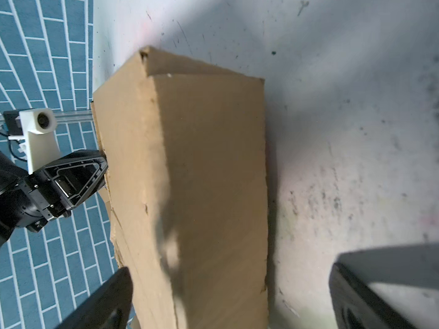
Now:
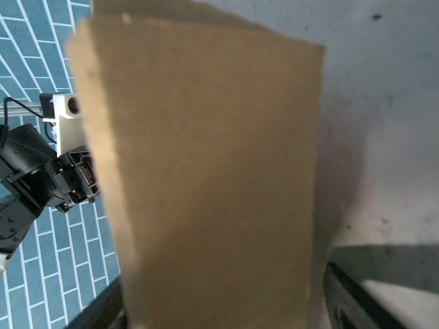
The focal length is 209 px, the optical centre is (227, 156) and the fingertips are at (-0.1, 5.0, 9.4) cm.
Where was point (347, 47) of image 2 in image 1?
[260, 72]
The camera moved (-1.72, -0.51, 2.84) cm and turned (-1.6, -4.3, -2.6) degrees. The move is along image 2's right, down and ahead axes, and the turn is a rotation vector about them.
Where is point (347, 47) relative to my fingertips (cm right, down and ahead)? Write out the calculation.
In image 1: (260, 72)
Lens distortion: small
Without the rotation = (260, 72) rotated by (1.6, 4.3, 2.6) degrees = (281, 66)
Parallax in x = 281 − 347 = -66 px
Pixels from centre = 281 − 227 = 54 px
Depth = (focal length × move right − pixels from centre × move ahead) ÷ parallax = (209 × (-1.72) − 54 × 2.84) ÷ (-66) = (-359.48 − 153.36) ÷ (-66) = -512.84 ÷ (-66) = 7.8 cm
Right of the camera ≈ 4.4 cm
Down from the camera ≈ -3.8 cm
Offset = (right, down, depth) − fingertips = (4.4, -3.8, 7.8) − (-0.1, 5.0, 9.4) = (4.5, -8.8, -1.6) cm
If I closed now, would that point be between the fingertips? no
